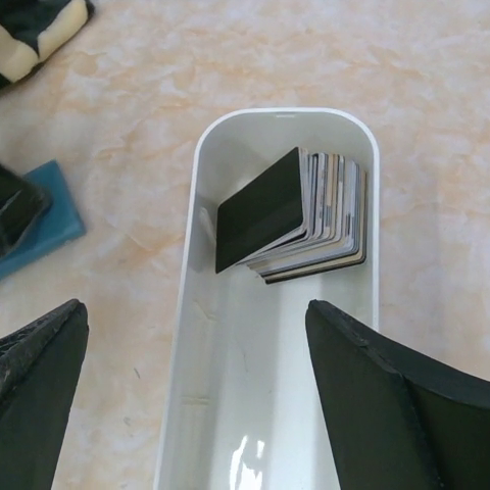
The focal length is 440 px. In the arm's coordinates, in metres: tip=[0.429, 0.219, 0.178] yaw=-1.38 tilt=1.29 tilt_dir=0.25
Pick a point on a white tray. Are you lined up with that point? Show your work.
White tray: pixel (244, 434)
Where the gripper would land if lowered straight down: (246, 374)
Offset right in the image ≈ -0.003 m
Offset up in the image ≈ -0.036 m
Image right, in the arm's axes = (cos(yaw), sin(yaw)) = (cos(-1.38), sin(-1.38)) = (0.190, -0.982)
Image up, in the arm's axes = (-sin(yaw), cos(yaw)) = (0.982, 0.190)
Move = offset right * image right + offset up * image up = -0.003 * (0.190, -0.982) + (-0.036) * (0.982, 0.190) = (-0.036, -0.004) m
New position = tip + move = (0.429, 0.219) + (-0.036, -0.004) = (0.393, 0.215) m
Distance to move = sqrt((-0.036)^2 + (-0.004)^2) = 0.036 m
Lined up (within 0.02 m)? 0.036 >= 0.02, so no
